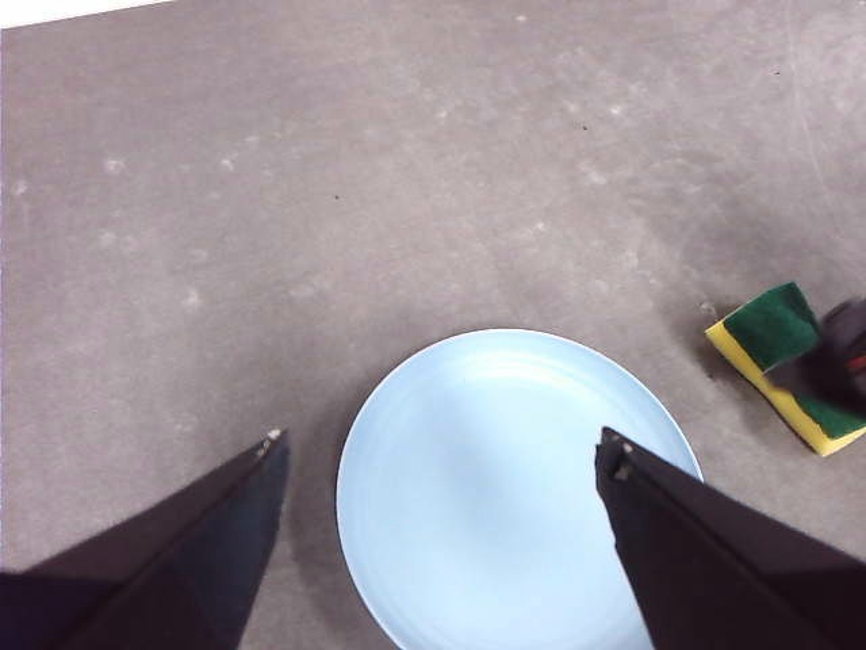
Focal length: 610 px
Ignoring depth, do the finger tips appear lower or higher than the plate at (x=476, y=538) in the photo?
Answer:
higher
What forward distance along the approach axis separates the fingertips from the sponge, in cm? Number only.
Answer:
25.6
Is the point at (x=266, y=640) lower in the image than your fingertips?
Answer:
yes
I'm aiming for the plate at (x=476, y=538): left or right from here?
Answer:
right
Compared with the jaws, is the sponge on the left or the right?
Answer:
right
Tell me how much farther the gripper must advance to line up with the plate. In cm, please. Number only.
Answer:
16.3
